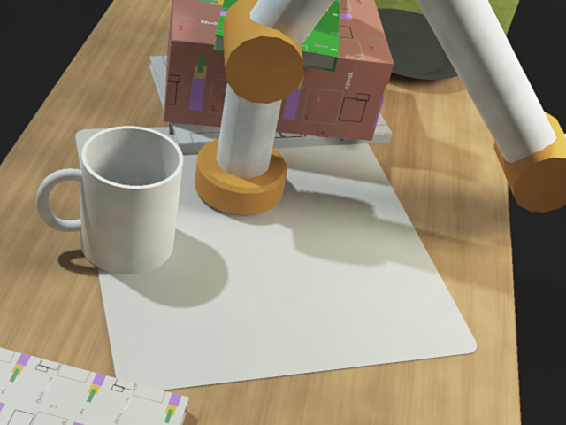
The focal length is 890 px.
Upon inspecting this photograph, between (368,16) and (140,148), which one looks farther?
(368,16)

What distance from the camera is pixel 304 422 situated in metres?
0.688

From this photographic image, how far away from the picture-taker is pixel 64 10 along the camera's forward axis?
2637mm

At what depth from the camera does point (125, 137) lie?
0.774 metres

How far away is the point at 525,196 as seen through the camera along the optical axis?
0.845 metres

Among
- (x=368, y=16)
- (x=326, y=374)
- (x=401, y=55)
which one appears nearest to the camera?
(x=326, y=374)

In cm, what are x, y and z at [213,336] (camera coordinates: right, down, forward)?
(-5.7, 10.2, 73.7)

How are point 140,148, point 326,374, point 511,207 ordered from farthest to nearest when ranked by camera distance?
point 511,207 → point 140,148 → point 326,374

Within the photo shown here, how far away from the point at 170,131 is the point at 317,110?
15.7 cm

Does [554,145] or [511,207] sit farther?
[511,207]

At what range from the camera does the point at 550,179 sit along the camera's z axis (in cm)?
83.3

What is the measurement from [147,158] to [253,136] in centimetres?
9.9

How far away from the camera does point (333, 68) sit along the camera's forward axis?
0.865 metres

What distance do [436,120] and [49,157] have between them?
0.444 meters

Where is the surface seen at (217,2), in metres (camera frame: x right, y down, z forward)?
(-0.069, -0.220, 0.934)

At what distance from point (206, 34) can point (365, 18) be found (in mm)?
187

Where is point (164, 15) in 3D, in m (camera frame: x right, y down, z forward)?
(-0.150, -0.247, 1.120)

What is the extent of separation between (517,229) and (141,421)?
170.8 cm

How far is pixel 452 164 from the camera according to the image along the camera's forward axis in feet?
3.214

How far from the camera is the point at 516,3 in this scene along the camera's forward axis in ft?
3.973

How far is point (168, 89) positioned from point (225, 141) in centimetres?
11.0

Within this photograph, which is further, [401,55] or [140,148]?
[401,55]

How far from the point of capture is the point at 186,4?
3.015ft
